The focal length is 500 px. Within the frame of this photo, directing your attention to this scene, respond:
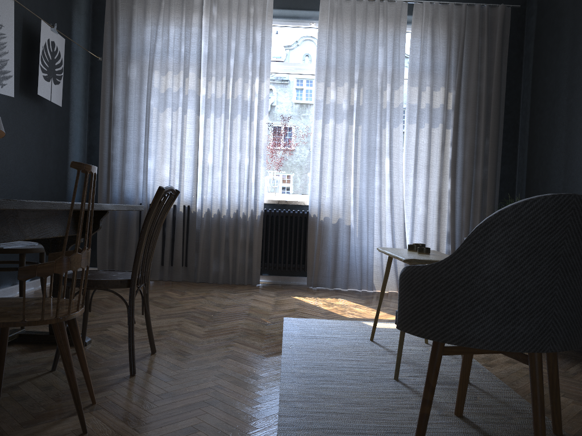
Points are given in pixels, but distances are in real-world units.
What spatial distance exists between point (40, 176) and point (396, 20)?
3475 millimetres

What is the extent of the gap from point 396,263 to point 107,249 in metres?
2.77

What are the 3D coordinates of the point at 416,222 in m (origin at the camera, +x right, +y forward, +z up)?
(1.20, 4.82, 0.04)

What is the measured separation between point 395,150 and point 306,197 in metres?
1.03

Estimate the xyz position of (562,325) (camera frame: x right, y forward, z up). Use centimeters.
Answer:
(78, 145, -28)

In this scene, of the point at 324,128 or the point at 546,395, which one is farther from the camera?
the point at 324,128

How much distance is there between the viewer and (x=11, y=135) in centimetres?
367

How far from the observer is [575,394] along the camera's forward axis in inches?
84.6

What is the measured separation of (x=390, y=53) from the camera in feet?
15.9

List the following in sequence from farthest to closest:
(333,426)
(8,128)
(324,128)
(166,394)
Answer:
(324,128)
(8,128)
(166,394)
(333,426)

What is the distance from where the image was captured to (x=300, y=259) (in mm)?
4895

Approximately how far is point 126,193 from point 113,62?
4.11ft

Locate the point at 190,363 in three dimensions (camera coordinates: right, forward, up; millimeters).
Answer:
(-468, 2338, -639)

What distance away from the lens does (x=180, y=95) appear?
16.0 ft

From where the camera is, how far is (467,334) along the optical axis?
1460 millimetres

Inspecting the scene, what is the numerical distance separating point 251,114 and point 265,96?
8.7 inches

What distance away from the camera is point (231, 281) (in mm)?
4832

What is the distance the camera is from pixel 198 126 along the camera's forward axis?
481 centimetres

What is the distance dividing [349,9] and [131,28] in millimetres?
2097

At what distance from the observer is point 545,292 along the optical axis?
55.9 inches

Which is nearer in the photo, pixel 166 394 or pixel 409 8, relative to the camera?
pixel 166 394

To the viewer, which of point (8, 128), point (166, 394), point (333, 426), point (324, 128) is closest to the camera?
point (333, 426)

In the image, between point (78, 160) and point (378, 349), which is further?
point (78, 160)
